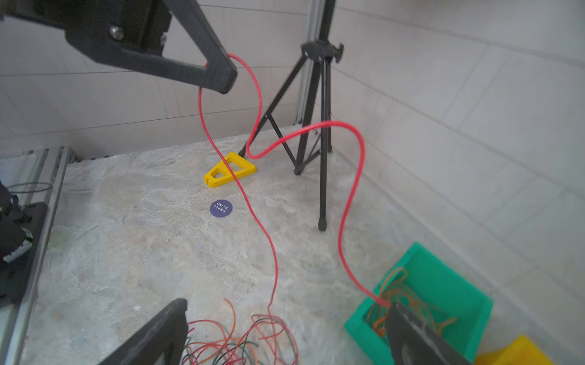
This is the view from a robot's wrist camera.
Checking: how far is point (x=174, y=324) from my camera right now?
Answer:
about 8 cm
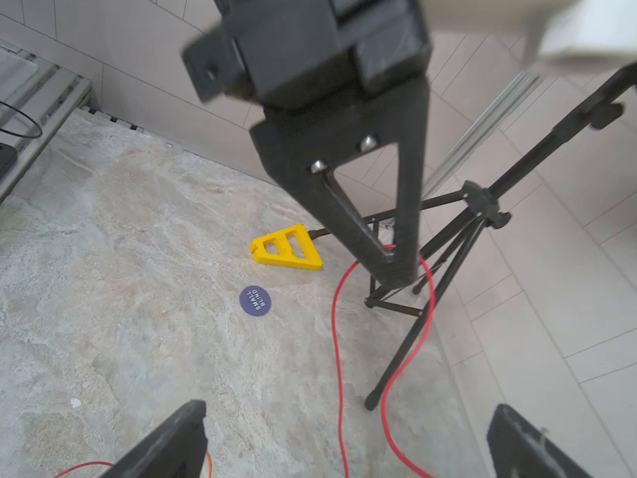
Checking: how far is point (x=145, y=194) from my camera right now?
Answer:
about 49 cm
